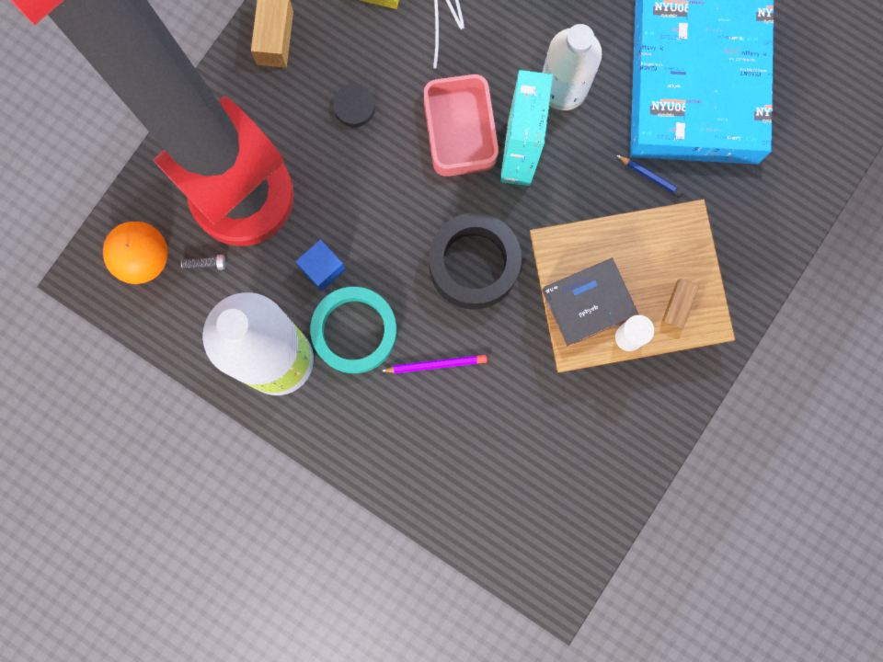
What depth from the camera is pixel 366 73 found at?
1.403 m

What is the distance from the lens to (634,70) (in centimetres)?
139.7

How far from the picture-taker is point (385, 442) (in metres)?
1.341

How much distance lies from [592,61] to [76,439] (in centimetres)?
132.0

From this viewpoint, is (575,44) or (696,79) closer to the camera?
(575,44)

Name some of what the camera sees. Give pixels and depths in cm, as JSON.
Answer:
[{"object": "block", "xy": [680, 304], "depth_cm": 128.4}]

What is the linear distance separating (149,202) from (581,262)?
1.778ft

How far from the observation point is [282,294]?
136.4cm

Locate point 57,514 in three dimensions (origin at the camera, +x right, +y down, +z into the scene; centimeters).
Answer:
(-73.1, 34.9, 209.7)

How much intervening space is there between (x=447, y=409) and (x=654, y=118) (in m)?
0.435

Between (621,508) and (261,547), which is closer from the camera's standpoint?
(621,508)

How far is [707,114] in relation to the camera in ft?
4.396

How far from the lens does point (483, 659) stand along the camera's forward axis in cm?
206.8

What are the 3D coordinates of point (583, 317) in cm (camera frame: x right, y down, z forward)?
(16.4, -1.5, 127.3)

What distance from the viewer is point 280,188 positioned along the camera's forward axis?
52.99 inches

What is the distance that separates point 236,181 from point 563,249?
1.281ft

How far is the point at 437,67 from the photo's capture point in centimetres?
140.5

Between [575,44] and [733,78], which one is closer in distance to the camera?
[575,44]
